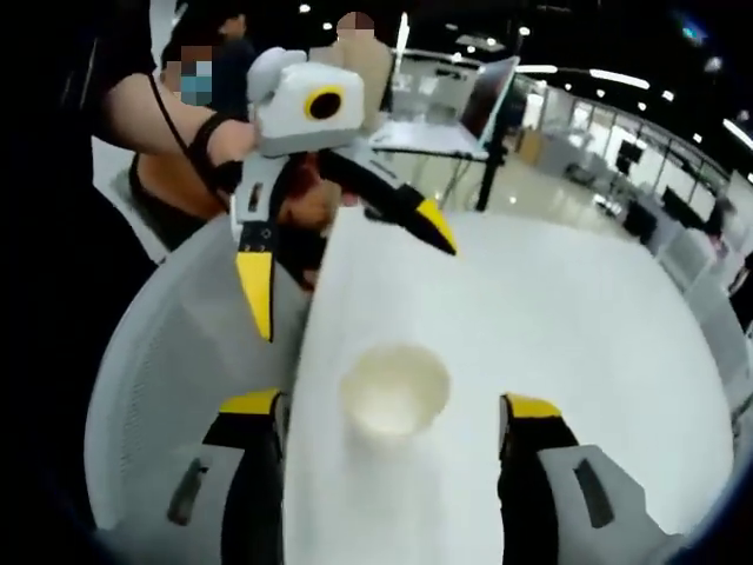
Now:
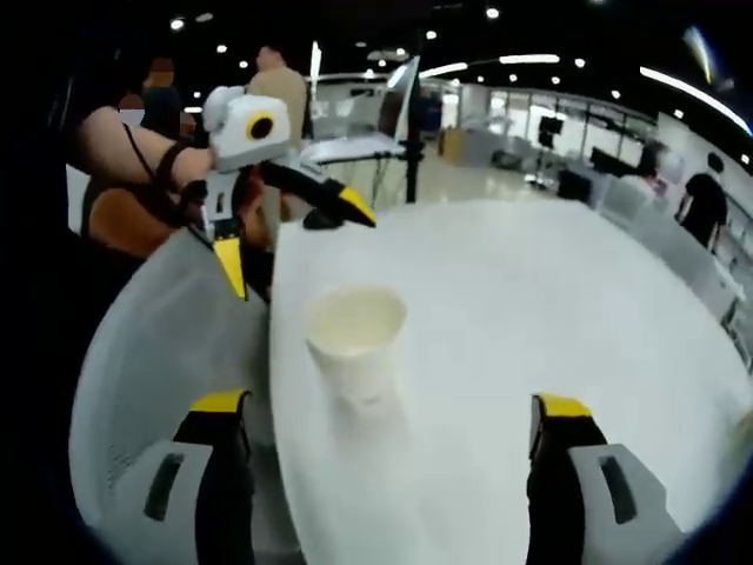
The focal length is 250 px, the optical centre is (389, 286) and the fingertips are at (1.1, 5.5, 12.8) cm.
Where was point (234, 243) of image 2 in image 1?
[264, 258]
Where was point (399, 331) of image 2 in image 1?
[439, 415]
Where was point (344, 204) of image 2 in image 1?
[419, 219]
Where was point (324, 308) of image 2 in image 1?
[365, 361]
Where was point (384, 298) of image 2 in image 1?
[429, 369]
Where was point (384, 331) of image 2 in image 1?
[422, 409]
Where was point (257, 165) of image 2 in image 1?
[313, 152]
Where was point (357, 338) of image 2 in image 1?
[393, 407]
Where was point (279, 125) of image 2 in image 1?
[349, 106]
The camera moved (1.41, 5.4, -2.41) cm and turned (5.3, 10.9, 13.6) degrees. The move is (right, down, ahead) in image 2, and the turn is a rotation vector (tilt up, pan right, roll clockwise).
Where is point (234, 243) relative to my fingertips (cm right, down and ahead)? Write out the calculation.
In image 1: (264, 258)
Lens distortion: too large to triangulate
Depth: about 16.5 cm
Right of the camera: about -12.0 cm
Down from the camera: about -3.3 cm
Offset = (right, down, depth) - fingertips = (-12.0, -3.3, 16.5) - (1.1, 5.5, 12.8) = (-13.1, -8.8, 3.7) cm
Between the fingers? no
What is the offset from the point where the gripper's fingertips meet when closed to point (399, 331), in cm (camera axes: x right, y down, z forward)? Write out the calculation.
In image 1: (439, 415)
Lens distortion: too large to triangulate
Depth: about 17.0 cm
Right of the camera = (x - centre x) * depth / focal length = (399 - 389) * 17.0 / 250 = 0.7 cm
Down from the camera = (y - centre y) * depth / focal length = (331 - 286) * 17.0 / 250 = 3.1 cm
Offset = (right, down, depth) - fingertips = (0.7, 3.1, 17.0) - (1.1, 5.5, 12.8) = (-0.4, -2.4, 4.2) cm
Between the fingers? no
